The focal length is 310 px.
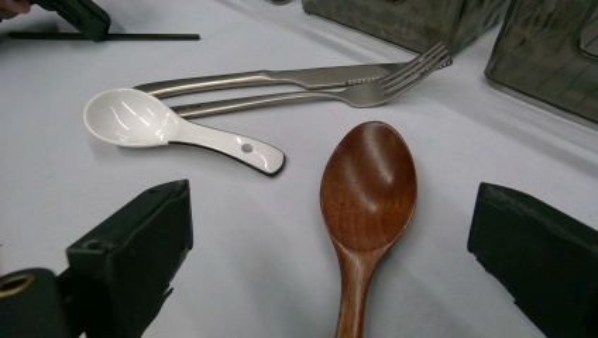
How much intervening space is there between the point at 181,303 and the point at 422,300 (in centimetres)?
9.5

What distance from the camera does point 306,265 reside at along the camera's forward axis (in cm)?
12.8

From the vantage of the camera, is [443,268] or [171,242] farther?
[443,268]

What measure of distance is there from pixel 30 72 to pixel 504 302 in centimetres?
40.1

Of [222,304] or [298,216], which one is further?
[298,216]

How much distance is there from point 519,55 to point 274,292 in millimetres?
171

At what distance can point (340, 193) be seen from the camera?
0.136 metres

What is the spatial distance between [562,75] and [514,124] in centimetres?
3.0

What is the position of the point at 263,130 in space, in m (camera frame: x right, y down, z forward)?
(-0.022, -0.023, 0.186)

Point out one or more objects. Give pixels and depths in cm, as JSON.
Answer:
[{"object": "brown wooden spoon", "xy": [367, 183], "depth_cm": 13.6}, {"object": "white ceramic spoon", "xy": [134, 117], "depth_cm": 19.2}, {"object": "steel knife", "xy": [282, 76], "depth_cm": 21.3}, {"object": "fork", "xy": [395, 85], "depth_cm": 18.3}]

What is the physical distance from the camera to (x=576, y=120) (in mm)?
155

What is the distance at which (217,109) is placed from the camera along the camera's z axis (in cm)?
20.0

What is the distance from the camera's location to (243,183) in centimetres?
16.2

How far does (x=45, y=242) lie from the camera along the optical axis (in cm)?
15.7

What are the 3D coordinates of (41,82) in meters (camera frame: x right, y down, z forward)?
(-0.232, -0.078, 0.274)

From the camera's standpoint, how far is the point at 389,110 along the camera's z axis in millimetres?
180

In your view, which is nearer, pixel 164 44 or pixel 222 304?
pixel 222 304

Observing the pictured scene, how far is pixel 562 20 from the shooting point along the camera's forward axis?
139 mm
